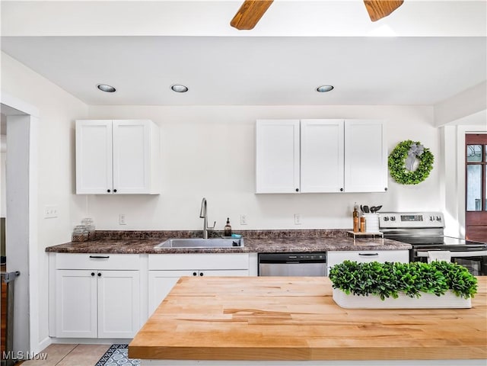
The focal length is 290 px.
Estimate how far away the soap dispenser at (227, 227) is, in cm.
315.0
